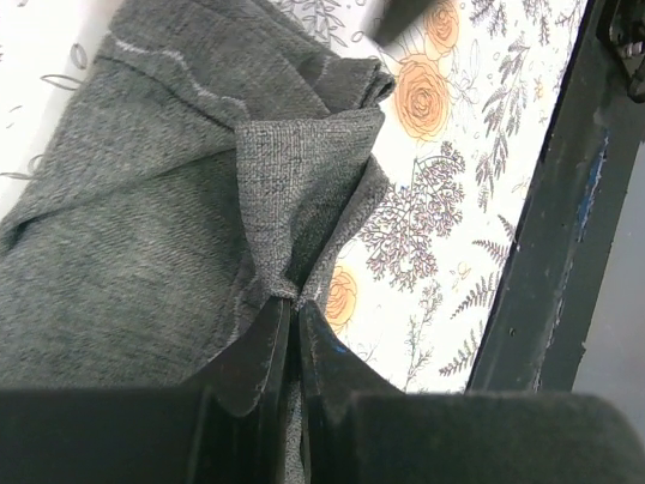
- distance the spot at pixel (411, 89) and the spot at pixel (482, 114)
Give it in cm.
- ~5.8 cm
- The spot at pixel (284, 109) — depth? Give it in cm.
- Maybe 14.5 cm.
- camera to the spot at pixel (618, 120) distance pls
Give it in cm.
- Roughly 37.1 cm from the viewpoint.
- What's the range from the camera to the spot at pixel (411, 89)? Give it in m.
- Estimated at 0.223 m.
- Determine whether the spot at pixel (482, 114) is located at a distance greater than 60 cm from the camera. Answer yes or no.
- No
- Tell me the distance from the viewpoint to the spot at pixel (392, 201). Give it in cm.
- The camera is 22.0 cm from the spot at pixel (392, 201).
